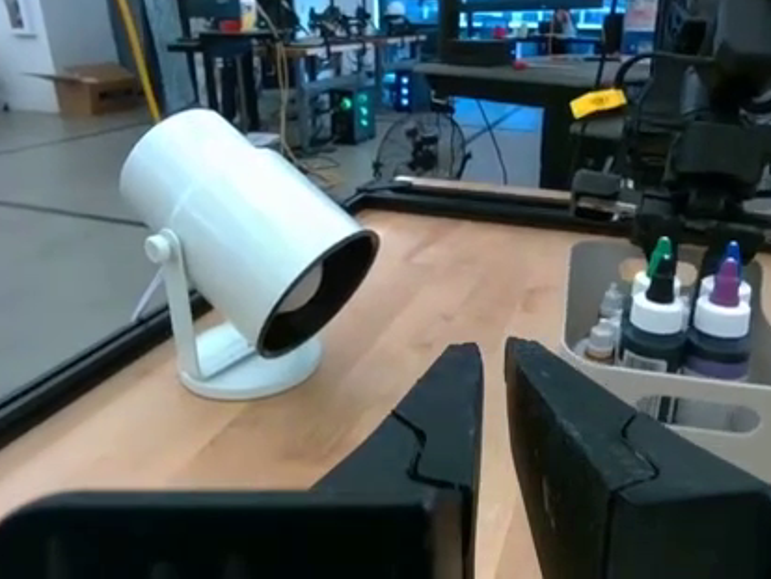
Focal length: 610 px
The left/right displacement of the bottle near (652, 328) relative to the tool tip is eleven centimetres to the right.
